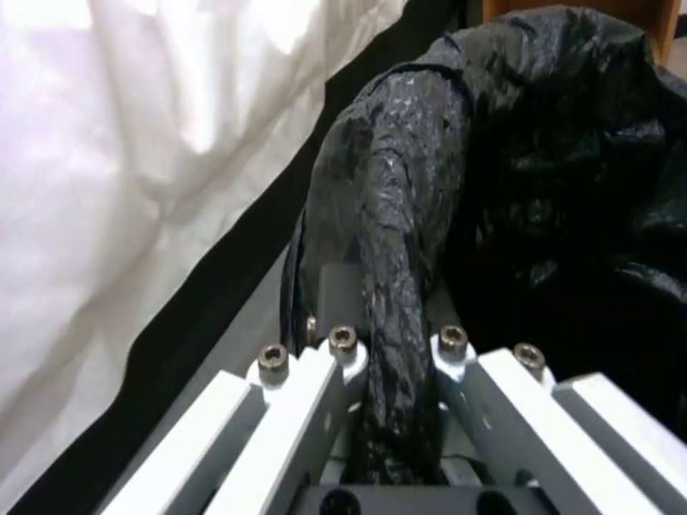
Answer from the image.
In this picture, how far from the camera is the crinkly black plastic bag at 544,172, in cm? 16.8 centimeters
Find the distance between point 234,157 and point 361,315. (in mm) 230 millimeters
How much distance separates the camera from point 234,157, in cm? 29.8 centimeters
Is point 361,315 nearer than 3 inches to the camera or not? No
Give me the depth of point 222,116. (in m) 0.271 meters
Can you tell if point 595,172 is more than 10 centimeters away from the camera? Yes
